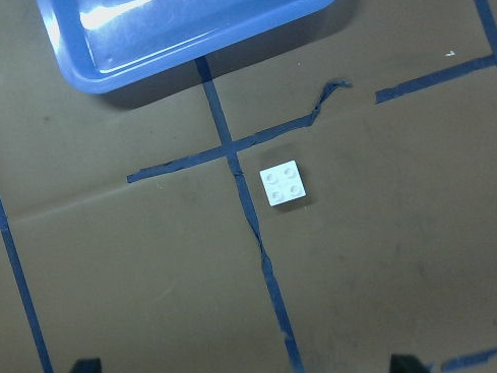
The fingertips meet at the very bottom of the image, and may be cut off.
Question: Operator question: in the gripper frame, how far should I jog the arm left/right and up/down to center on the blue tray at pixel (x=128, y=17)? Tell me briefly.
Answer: You'd move 8.9 cm left and 20.2 cm up.

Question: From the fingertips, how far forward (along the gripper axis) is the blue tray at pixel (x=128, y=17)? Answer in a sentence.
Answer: Along the tool axis, the blue tray at pixel (x=128, y=17) sits beyond the tool tip by 30.4 cm.

